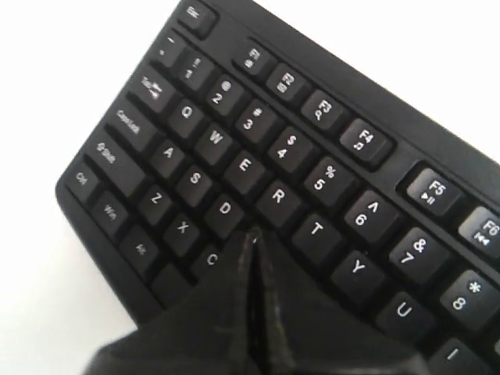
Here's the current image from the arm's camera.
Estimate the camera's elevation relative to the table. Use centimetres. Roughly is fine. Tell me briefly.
The lens's height over the table is 16 cm.
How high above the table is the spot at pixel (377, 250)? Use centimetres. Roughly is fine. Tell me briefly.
Measured up from the table, the spot at pixel (377, 250) is at 2 cm.
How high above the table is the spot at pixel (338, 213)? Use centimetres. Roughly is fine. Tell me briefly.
The spot at pixel (338, 213) is 2 cm above the table.
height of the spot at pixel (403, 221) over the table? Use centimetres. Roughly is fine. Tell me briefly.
The spot at pixel (403, 221) is 2 cm above the table.
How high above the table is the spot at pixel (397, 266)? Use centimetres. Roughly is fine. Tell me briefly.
Measured up from the table, the spot at pixel (397, 266) is at 2 cm.
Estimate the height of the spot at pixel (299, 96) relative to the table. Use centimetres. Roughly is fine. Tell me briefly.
Measured up from the table, the spot at pixel (299, 96) is at 2 cm.
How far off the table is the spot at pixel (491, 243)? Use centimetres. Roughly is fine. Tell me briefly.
Measured up from the table, the spot at pixel (491, 243) is at 2 cm.
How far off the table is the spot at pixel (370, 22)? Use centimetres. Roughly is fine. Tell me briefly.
Measured up from the table, the spot at pixel (370, 22) is at 0 cm.
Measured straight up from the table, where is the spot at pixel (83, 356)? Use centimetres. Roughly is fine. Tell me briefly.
Measured up from the table, the spot at pixel (83, 356) is at 0 cm.
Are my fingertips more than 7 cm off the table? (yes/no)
no
